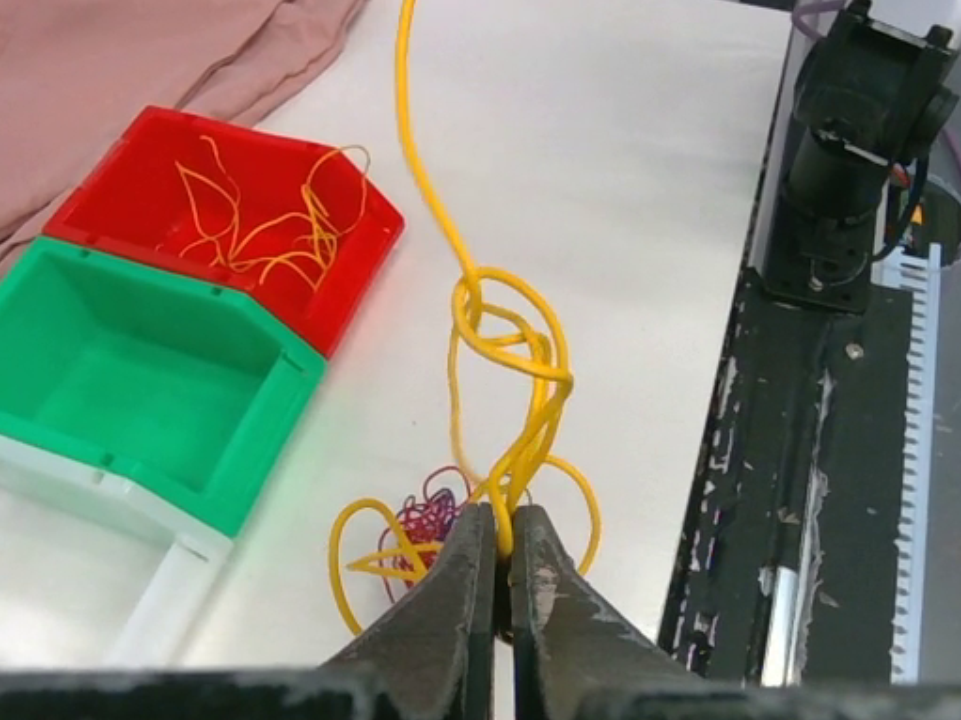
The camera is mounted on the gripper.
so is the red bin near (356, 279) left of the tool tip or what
yes
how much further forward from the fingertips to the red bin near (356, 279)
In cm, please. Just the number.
31.5
